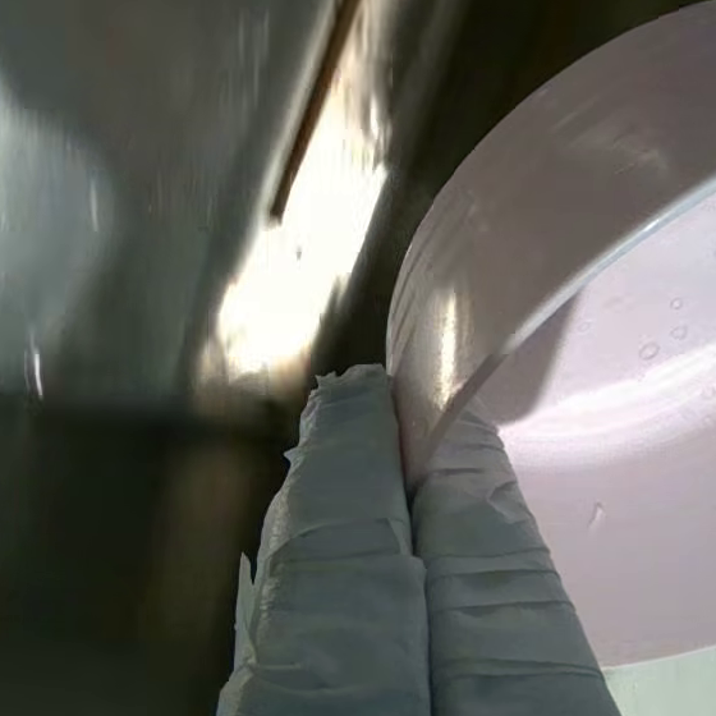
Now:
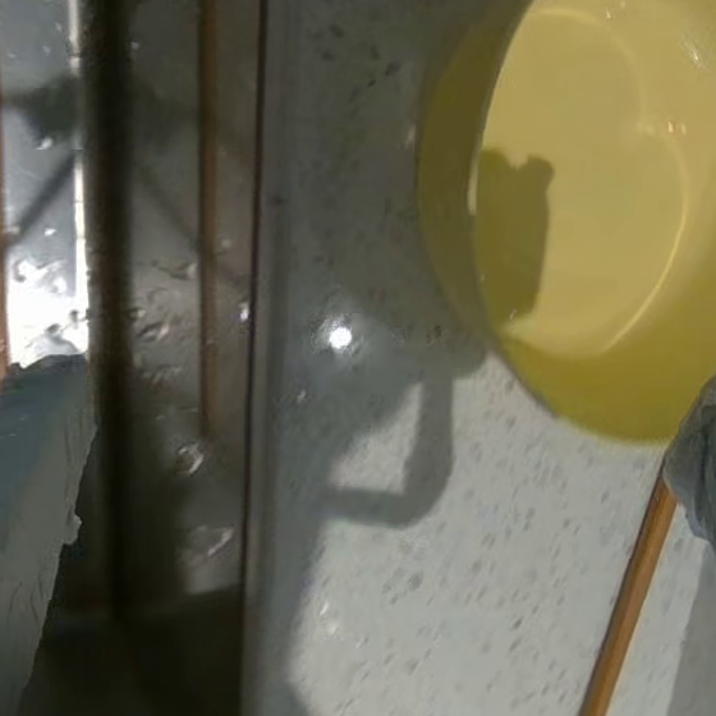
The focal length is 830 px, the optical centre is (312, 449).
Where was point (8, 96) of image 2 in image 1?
out of view
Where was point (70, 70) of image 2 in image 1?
out of view
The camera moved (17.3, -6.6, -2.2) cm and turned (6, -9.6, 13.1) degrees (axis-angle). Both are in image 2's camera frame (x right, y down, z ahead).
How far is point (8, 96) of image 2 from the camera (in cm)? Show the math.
Same point in image 1: out of view, so can't triangulate
Depth by eye ≈ 35.6 cm
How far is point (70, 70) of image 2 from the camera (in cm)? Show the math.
Same point in image 1: out of view, so can't triangulate
Depth by eye ≈ 35.8 cm
